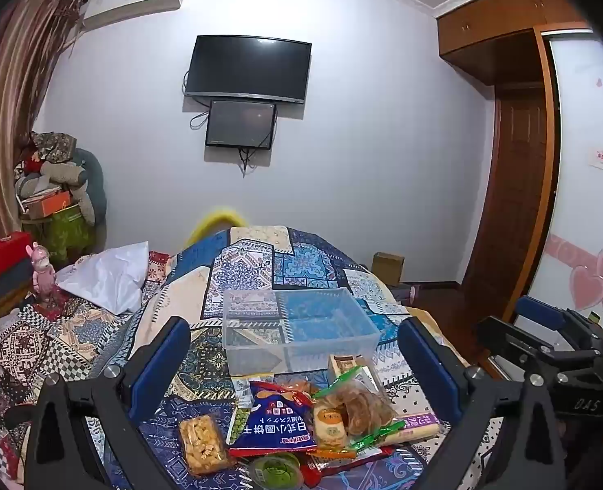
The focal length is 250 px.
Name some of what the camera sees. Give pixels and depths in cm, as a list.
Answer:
- matte printed cloth quilt (253, 264): 69.6 cm

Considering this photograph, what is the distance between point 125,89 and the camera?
3.619 ft

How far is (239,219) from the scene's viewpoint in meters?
1.546

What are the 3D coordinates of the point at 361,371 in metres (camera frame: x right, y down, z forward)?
(0.080, 0.165, 0.293)

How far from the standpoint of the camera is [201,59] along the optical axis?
109.3 cm

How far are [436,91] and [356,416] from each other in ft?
6.932

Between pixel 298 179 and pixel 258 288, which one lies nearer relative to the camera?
pixel 258 288

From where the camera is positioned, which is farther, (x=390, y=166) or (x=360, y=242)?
(x=360, y=242)

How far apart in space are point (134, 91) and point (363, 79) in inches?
59.67

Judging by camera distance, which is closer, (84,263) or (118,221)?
(84,263)

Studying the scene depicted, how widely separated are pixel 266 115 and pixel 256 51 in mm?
432

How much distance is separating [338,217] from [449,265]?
125.6cm

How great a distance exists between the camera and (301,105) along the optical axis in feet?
4.546

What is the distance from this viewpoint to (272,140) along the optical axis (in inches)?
54.35

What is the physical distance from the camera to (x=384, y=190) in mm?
1675

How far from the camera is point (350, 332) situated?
0.489m

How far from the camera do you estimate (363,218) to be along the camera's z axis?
1.717 m

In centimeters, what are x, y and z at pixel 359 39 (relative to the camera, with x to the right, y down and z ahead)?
(41.3, -141.8, 126.7)
